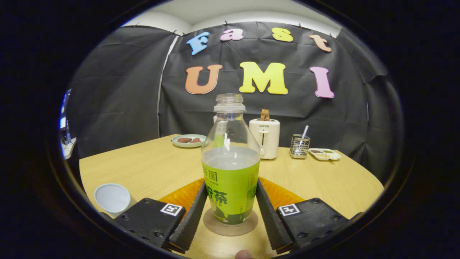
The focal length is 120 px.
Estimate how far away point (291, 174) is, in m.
0.300
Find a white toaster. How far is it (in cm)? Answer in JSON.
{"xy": [264, 128], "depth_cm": 40.7}
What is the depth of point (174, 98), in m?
0.824
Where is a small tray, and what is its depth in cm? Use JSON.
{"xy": [317, 151], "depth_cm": 43.8}
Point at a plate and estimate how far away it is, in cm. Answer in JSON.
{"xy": [184, 145], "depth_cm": 53.4}
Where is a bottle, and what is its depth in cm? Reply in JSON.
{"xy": [230, 148], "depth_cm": 10.5}
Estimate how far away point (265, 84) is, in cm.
66.2
